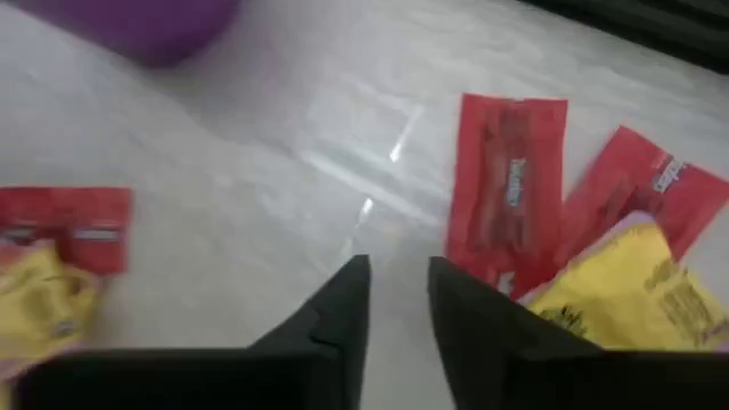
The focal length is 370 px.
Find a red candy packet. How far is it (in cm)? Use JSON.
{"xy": [507, 191], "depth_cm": 18.8}
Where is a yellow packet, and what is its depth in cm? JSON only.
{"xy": [629, 301], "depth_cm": 16.5}
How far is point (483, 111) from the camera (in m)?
0.197
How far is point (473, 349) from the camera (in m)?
0.073
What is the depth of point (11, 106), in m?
0.250
